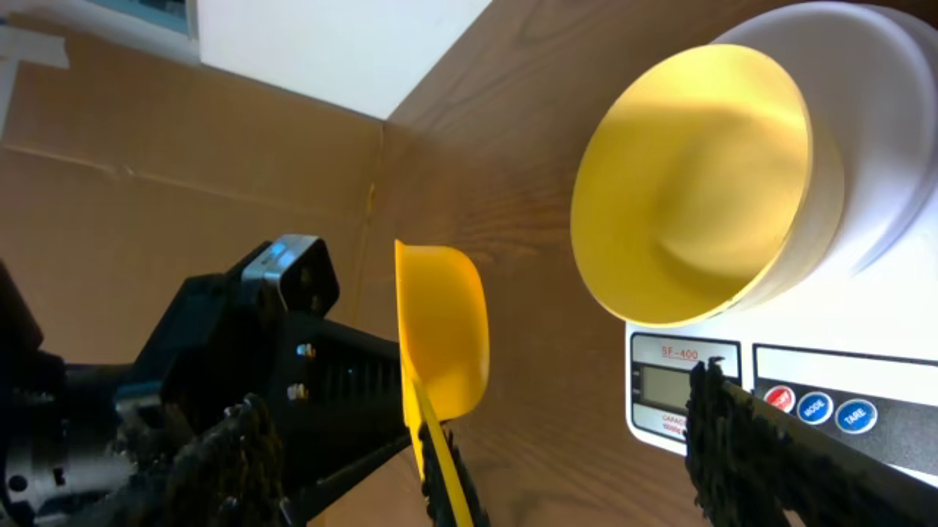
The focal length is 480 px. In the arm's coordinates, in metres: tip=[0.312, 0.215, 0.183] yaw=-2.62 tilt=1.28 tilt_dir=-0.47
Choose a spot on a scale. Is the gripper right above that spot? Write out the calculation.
Scale: pixel (828, 350)
Spot straight below the gripper: (896, 475)
Gap right in the picture ≈ -0.002 m
Gap up in the picture ≈ 0.046 m
Picture right, in the arm's axes = (cos(yaw), sin(yaw)) = (cos(-2.62), sin(-2.62)) = (-0.867, -0.498)
Picture up, in the arm's axes = (-sin(yaw), cos(yaw)) = (0.498, -0.867)
Move = gap right × picture right + gap up × picture up = -0.002 × (-0.867, -0.498) + 0.046 × (0.498, -0.867) = (0.025, -0.039) m
New position = tip + move = (0.312, 0.215) + (0.025, -0.039) = (0.337, 0.176) m
Distance to move = √(0.025² + (-0.039)²) = 0.046 m
Lined up (within 0.02 m)? 0.046 ≥ 0.02, so no
